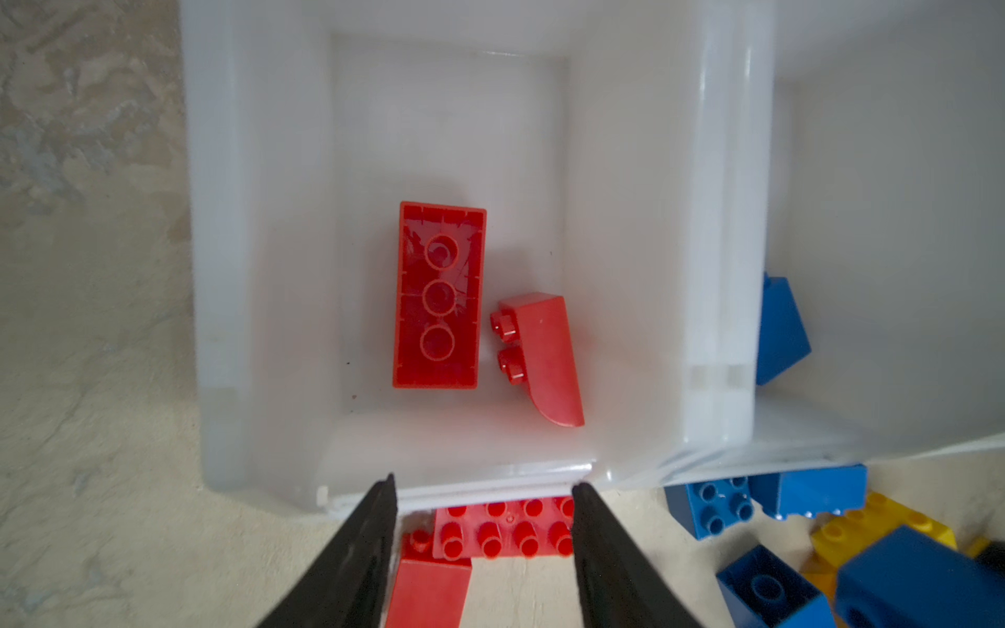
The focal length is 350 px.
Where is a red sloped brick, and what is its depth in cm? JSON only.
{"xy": [546, 359], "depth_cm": 13.1}
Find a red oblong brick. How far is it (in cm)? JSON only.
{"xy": [437, 296], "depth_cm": 13.5}
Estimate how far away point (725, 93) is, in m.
0.088
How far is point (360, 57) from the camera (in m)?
0.145
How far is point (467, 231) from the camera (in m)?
0.135
